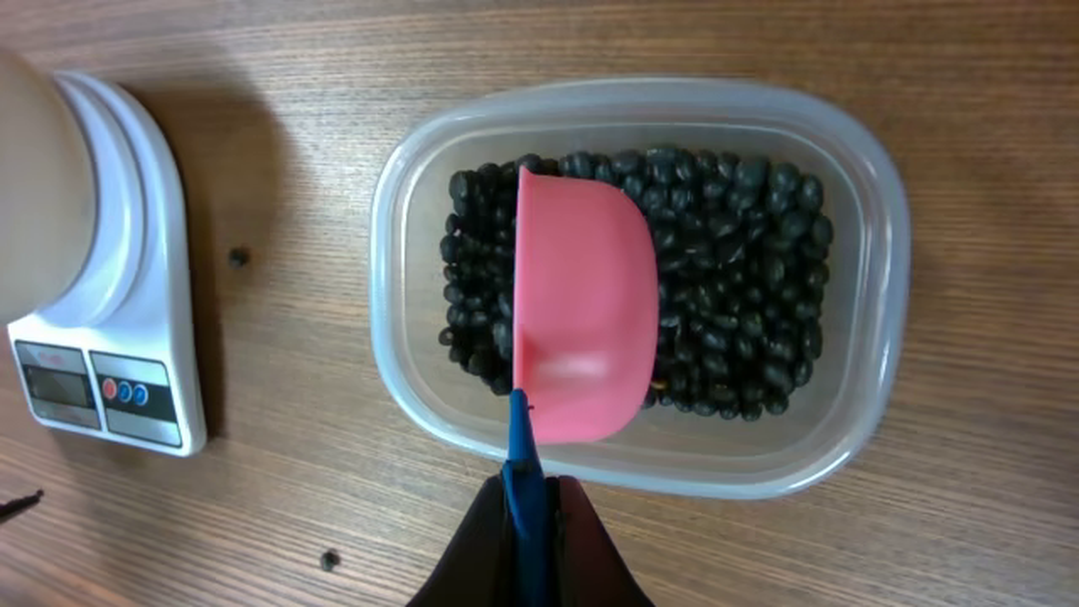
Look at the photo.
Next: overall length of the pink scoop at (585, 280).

That's around 2.6 inches.

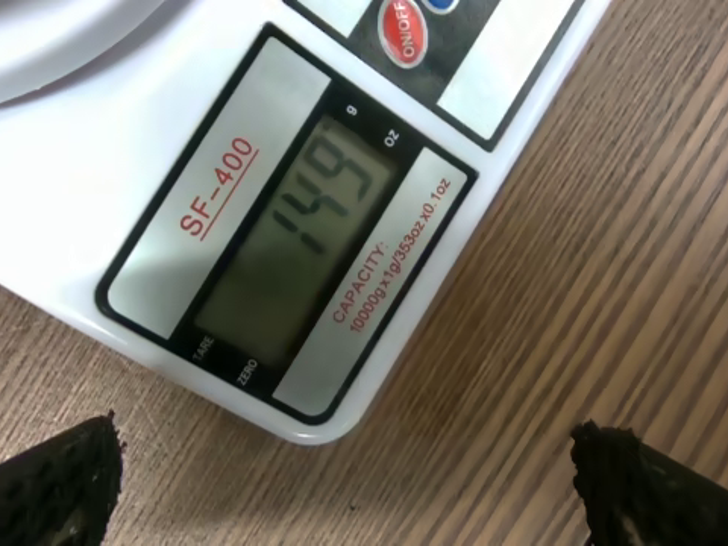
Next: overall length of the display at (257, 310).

That's around 2.0 inches.

